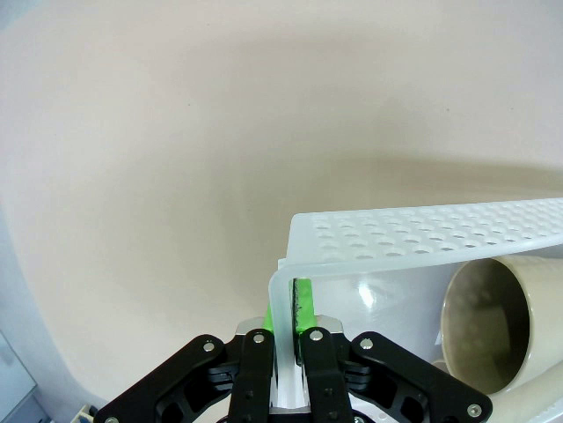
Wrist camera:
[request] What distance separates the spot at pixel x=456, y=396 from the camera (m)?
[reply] About 0.070 m from the camera.
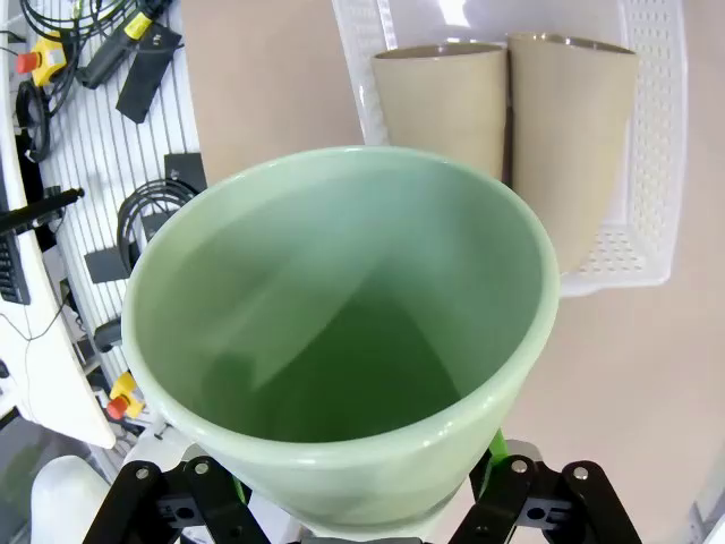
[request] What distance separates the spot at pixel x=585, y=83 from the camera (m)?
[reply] About 0.182 m from the camera.
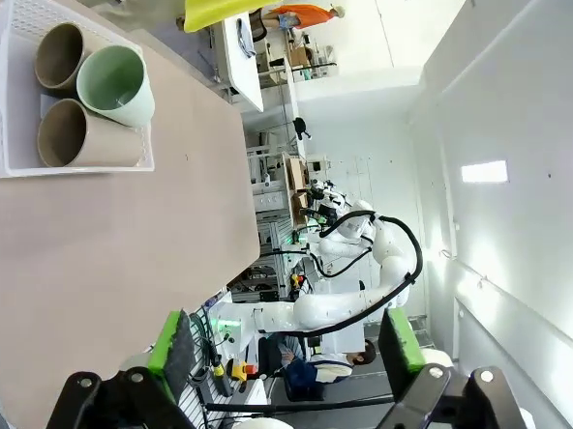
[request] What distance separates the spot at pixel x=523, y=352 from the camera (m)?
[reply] About 2.182 m from the camera.
